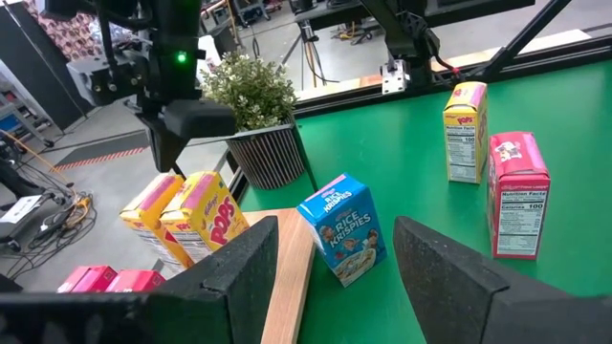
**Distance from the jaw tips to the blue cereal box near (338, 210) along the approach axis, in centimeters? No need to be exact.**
19 centimeters

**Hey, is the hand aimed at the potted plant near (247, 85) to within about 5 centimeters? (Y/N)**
N

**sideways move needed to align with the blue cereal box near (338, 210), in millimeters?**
right 21 millimeters

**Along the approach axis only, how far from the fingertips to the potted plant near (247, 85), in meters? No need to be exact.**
0.40 meters

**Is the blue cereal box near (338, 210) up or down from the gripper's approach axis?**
down

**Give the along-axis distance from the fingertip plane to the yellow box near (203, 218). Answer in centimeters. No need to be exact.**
20 centimeters

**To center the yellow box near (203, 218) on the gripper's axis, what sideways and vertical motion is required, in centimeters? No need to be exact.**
left 12 centimeters; down 10 centimeters

